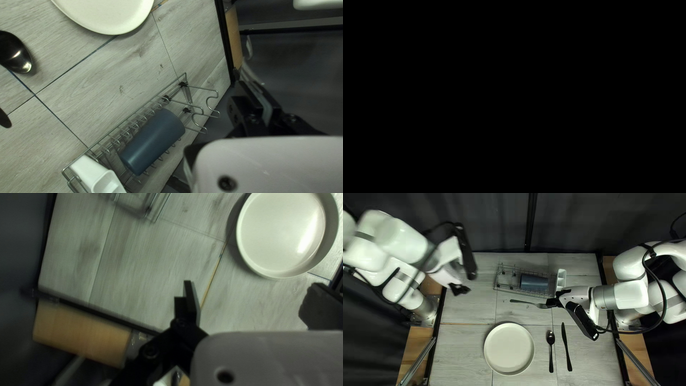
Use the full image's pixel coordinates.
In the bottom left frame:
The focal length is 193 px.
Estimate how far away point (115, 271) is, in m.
0.551
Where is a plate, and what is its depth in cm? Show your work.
Position in the image: (282, 232)
Edge pixels: (235, 236), (336, 236)
Apparent span = 336 - 235 = 101 px
Real span: about 26.3 cm
Depth = focal length * real span / apparent span = 193 * 26.3 / 101 = 50.3 cm
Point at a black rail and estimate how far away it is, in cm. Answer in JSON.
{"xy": [95, 312], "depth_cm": 57.6}
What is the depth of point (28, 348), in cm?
59.5
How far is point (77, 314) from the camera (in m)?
0.581
